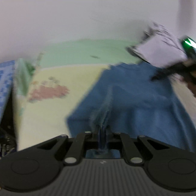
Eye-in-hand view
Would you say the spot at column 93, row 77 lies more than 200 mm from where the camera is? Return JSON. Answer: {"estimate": true}
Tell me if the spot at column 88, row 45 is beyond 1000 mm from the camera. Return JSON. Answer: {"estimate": false}
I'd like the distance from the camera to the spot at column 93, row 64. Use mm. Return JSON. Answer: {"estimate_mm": 432}
